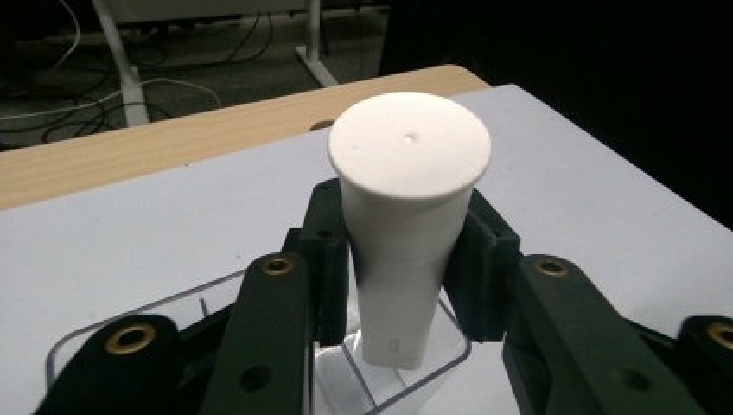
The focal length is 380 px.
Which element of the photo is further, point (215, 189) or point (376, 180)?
point (215, 189)

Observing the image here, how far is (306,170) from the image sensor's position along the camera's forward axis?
0.319 metres

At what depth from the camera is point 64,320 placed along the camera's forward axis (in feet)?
0.697

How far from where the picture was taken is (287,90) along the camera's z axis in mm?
1546

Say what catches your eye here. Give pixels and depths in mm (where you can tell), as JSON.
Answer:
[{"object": "clear plastic divided box", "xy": [339, 377]}, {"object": "white tapered tube", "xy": [407, 225], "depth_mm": 75}]

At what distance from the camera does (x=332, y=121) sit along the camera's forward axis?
1.323ft

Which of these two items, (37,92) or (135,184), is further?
(37,92)

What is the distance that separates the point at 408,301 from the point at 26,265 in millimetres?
261

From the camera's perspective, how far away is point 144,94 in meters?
1.409

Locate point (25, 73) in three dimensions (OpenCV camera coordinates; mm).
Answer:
(-1235, -485, 1352)

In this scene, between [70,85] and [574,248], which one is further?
[70,85]

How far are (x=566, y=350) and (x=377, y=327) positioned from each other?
6.5 centimetres

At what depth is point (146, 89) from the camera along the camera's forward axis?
1.432 metres

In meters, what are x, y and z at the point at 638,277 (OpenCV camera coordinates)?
(0.212, 0.055, 0.287)

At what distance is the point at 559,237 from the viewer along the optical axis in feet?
1.001

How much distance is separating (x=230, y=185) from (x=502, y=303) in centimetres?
25.7

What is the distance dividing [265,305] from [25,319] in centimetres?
23.4

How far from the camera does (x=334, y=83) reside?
1573 mm
